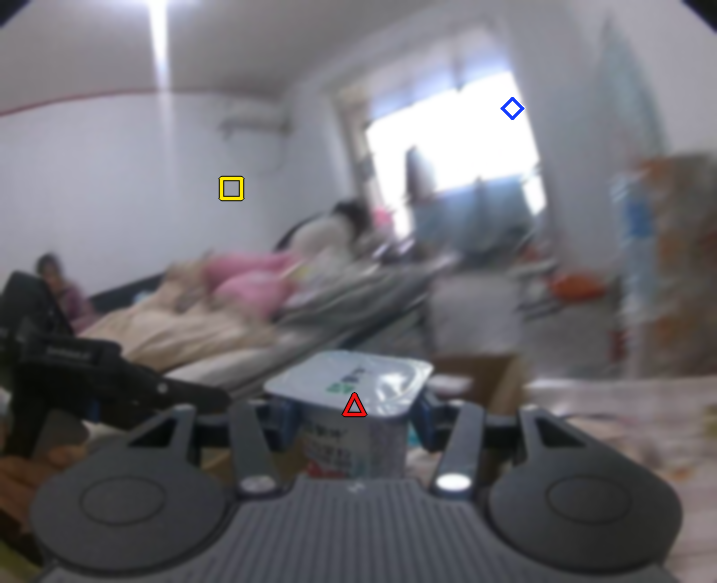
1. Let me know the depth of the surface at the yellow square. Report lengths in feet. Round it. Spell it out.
nine feet
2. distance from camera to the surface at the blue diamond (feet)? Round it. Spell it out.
nine feet
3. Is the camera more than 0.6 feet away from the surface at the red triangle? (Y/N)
N
